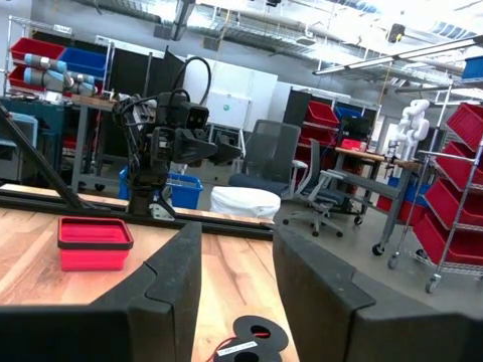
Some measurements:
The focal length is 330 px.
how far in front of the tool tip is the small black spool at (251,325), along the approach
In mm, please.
221mm
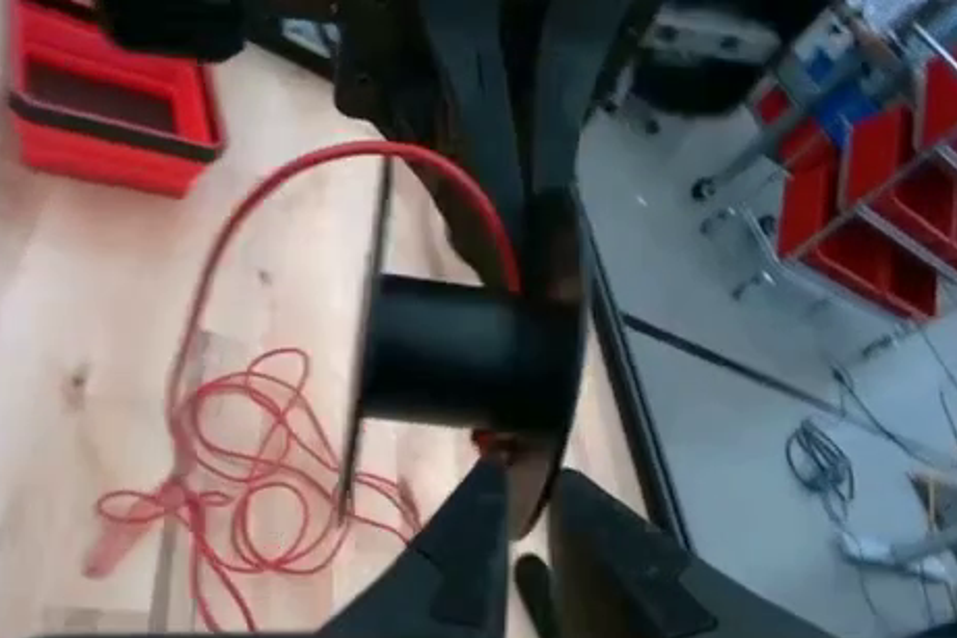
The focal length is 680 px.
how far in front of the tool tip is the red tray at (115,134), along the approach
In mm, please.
303mm
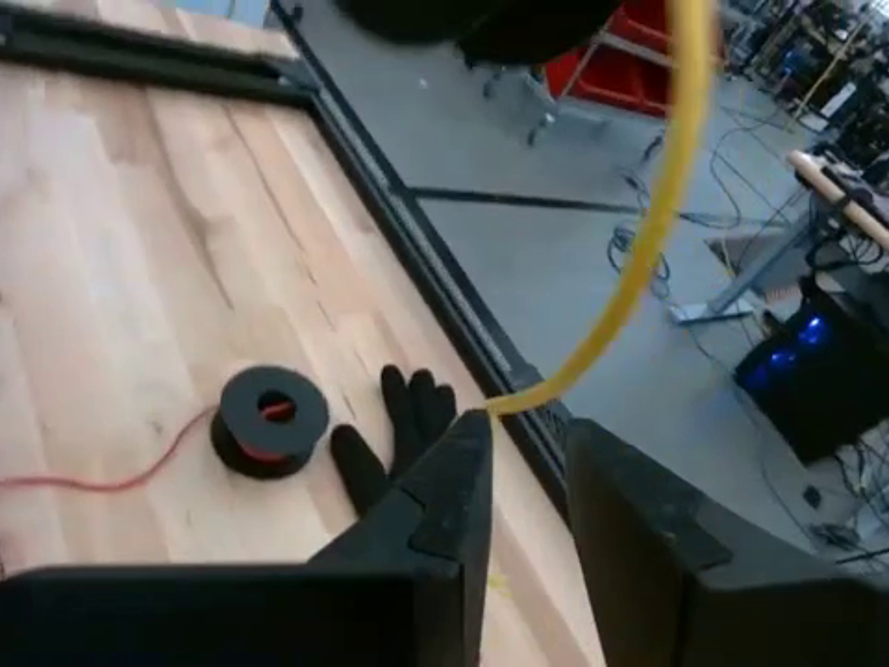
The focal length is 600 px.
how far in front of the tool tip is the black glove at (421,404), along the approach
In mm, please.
316mm
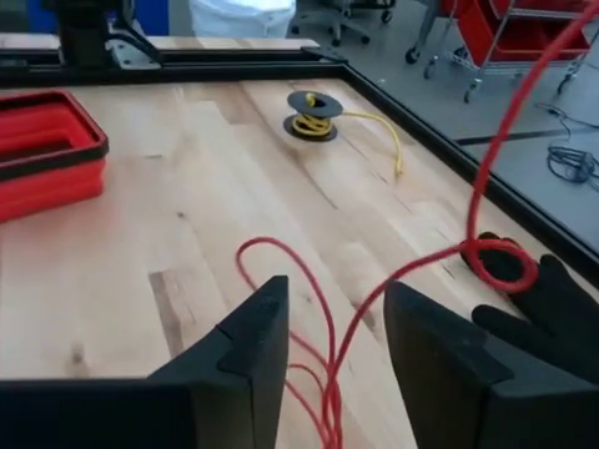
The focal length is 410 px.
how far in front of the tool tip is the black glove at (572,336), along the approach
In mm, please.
147mm
